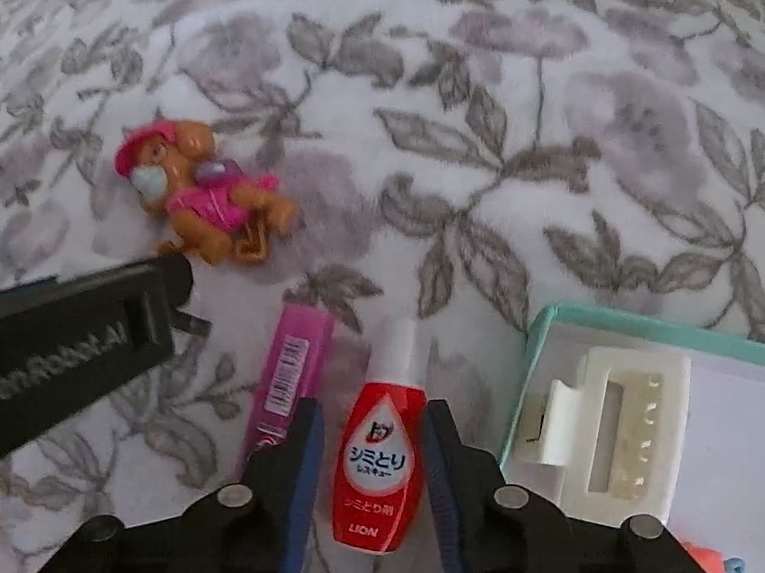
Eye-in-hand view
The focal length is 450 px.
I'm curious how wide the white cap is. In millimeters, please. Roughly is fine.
20 mm
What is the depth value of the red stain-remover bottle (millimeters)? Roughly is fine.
125 mm
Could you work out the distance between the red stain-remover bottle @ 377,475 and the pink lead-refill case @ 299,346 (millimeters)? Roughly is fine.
51 mm
